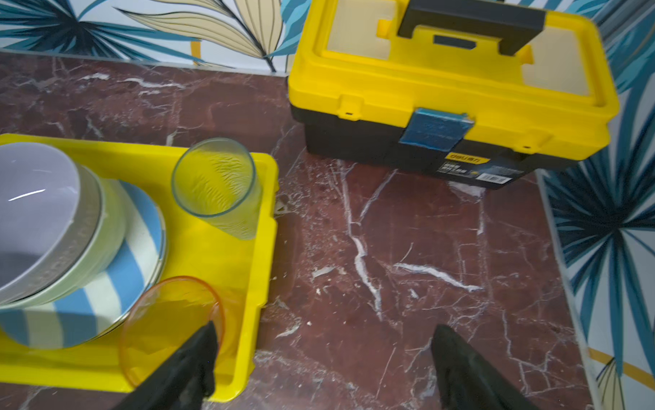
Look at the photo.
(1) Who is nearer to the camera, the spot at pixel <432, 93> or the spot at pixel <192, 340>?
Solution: spot at pixel <192, 340>
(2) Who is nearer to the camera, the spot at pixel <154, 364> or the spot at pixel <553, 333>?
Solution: spot at pixel <154, 364>
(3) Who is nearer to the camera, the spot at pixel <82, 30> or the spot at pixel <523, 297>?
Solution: spot at pixel <523, 297>
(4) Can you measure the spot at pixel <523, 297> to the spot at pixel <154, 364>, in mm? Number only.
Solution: 465
